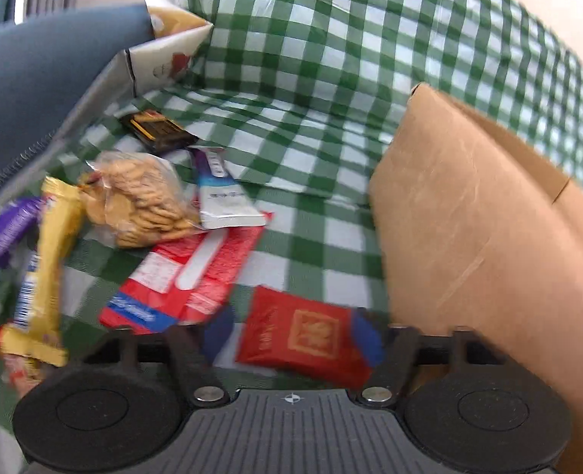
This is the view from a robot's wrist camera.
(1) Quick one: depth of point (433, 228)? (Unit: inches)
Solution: ~6.6 in
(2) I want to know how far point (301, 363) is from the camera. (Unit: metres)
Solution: ~0.140 m
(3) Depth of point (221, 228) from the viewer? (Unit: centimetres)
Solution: ~20.5 cm
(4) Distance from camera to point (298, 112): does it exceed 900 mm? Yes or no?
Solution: no
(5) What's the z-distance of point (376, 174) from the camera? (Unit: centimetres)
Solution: ~29.1 cm
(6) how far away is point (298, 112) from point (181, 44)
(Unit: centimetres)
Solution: ~21.0 cm
